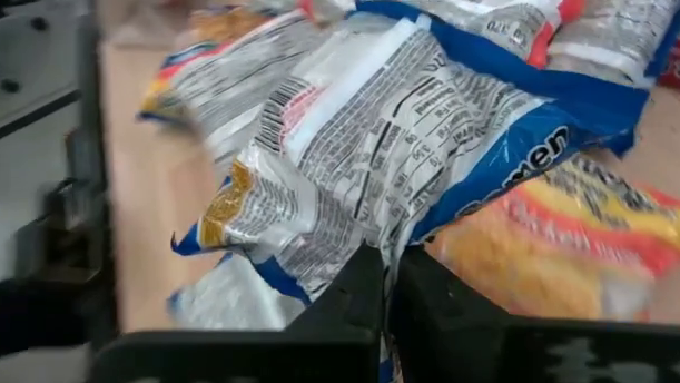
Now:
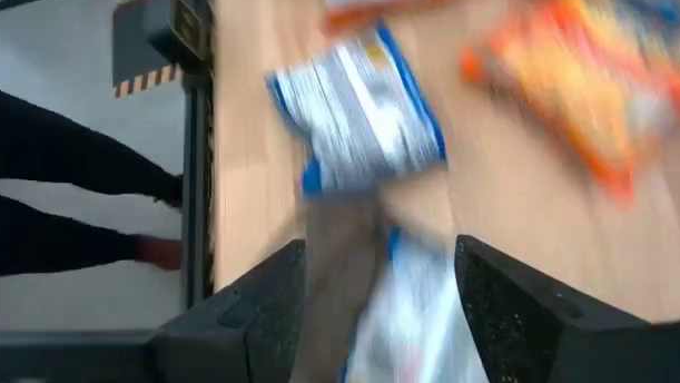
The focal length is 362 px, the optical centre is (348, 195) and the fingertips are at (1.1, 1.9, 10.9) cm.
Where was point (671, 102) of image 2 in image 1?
[651, 276]
